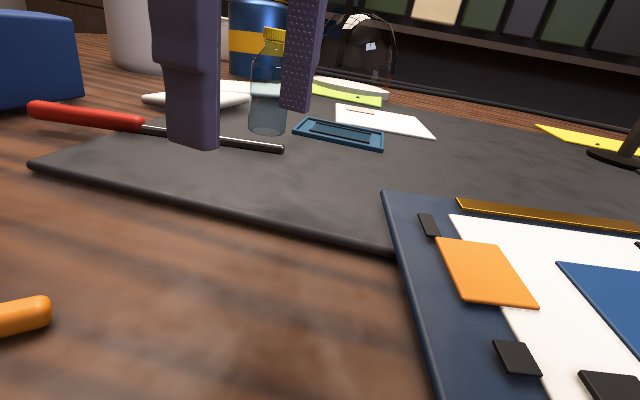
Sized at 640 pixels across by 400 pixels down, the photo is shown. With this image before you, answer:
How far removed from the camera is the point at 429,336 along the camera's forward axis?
6.74 inches

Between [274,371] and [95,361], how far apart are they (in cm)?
8.1

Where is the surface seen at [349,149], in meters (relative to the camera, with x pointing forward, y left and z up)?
(0.441, -0.041, 0.070)

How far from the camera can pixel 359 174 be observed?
0.365 metres

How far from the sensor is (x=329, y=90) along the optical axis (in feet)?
2.700

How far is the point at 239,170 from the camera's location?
0.321 m

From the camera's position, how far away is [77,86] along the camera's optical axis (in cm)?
44.7

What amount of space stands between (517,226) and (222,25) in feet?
3.654

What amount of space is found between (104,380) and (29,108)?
0.345 metres

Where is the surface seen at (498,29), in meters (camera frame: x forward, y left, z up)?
(1.561, -0.874, 0.835)

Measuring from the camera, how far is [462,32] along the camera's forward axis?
1593mm

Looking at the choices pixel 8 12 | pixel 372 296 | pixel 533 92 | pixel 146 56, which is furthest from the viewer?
pixel 533 92

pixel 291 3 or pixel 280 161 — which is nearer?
pixel 291 3

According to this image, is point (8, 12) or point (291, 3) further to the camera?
point (8, 12)

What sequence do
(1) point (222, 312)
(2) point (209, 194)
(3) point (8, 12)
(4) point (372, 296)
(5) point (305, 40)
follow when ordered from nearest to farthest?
1. (1) point (222, 312)
2. (4) point (372, 296)
3. (5) point (305, 40)
4. (2) point (209, 194)
5. (3) point (8, 12)

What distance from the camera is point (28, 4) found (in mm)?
1519

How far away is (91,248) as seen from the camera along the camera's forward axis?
0.679 feet

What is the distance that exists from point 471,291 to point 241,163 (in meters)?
0.245

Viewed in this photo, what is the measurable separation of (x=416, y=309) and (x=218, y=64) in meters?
0.167

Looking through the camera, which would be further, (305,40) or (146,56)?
(146,56)

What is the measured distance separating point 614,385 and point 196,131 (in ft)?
0.766

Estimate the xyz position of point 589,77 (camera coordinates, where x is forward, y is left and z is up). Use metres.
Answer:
(1.579, -1.334, 0.606)

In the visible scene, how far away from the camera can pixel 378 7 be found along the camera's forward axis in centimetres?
157.3
